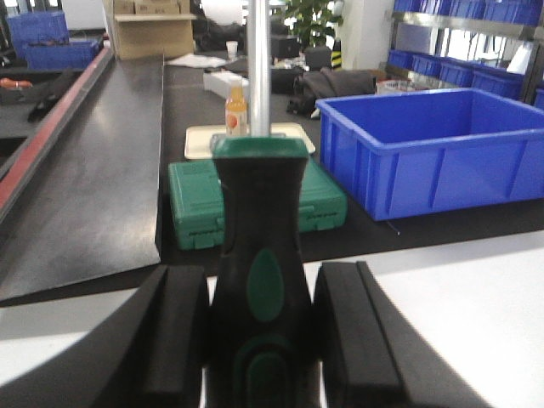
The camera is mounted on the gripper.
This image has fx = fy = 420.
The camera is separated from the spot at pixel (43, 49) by 258.0 cm.
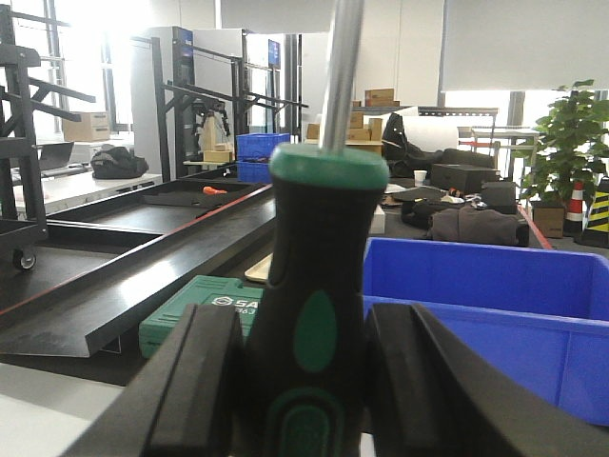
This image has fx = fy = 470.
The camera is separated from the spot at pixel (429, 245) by 100.9 cm.
